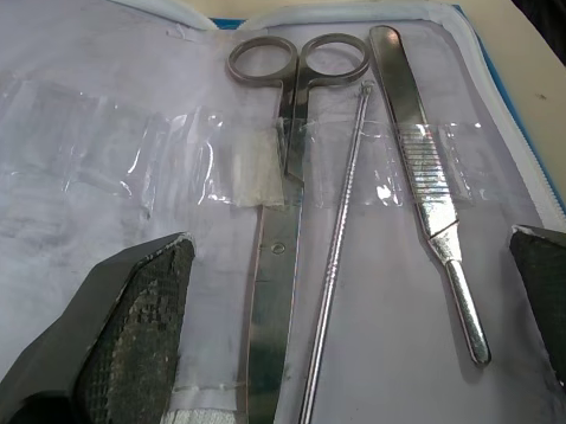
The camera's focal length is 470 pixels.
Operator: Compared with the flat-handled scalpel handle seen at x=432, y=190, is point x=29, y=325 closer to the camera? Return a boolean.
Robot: True
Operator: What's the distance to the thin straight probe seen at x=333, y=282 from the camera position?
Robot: Approximately 9.8 centimeters
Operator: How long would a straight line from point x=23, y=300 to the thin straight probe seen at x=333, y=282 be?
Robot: Approximately 6.1 centimeters
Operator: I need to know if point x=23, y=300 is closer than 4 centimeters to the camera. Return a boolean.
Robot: False
